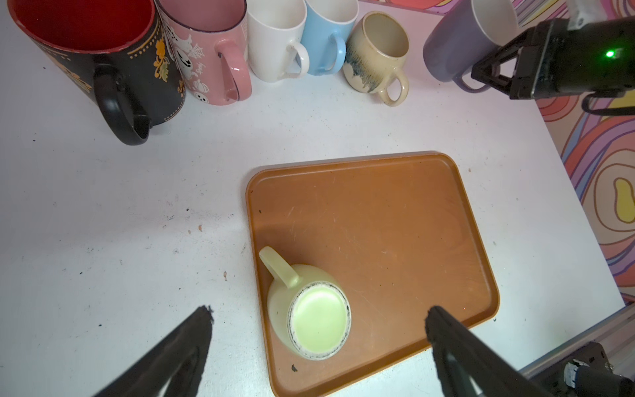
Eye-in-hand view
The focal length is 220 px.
gripper line to the green mug at (311, 321), vertical (wrist cam): Down 87 mm.
the purple mug at (454, 44) target offset from the gripper tips: Right 187 mm, up 123 mm, forward 298 mm.
finger-to-tray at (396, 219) gap: 290 mm.
